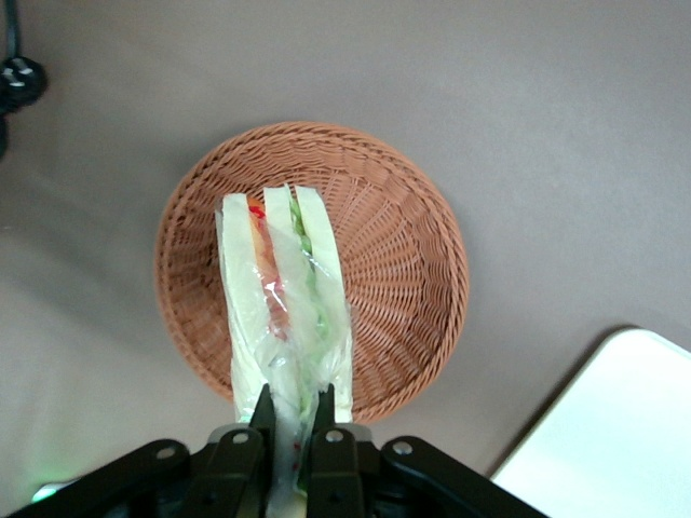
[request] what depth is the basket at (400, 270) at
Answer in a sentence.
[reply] In this image, the depth of the basket at (400, 270) is roughly 413mm.
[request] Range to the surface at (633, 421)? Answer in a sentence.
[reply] From where the picture was taken, the surface at (633, 421) is about 435mm away.
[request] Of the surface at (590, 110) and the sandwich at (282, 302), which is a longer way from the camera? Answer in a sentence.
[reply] Comparing how far the surface at (590, 110) and the sandwich at (282, 302) are from the camera, the farther is the surface at (590, 110).
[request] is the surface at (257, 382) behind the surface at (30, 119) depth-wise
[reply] no
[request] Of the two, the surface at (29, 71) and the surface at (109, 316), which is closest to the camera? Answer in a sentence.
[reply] Comparing the surface at (29, 71) and the surface at (109, 316), the smaller distance from the camera belongs to the surface at (29, 71).
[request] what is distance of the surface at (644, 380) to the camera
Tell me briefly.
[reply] From the lens, the surface at (644, 380) is about 422mm away.
